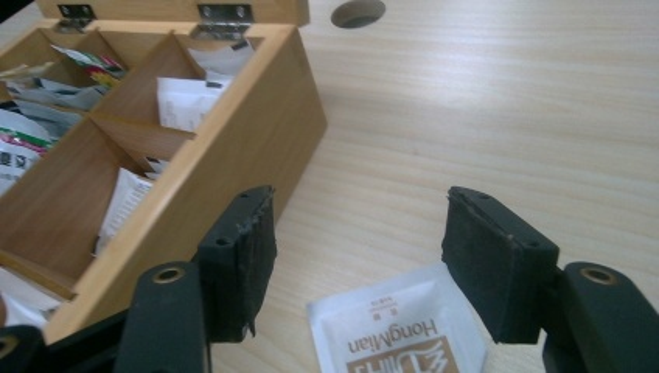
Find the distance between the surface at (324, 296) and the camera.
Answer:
16.7 cm or so.
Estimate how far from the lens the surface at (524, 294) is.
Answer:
7.0 cm.
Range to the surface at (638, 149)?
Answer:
About 17.5 cm.
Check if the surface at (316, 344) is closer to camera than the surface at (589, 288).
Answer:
nope
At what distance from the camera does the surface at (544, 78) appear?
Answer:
Estimated at 21.5 cm.
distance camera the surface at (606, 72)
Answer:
It's about 20.8 cm away.
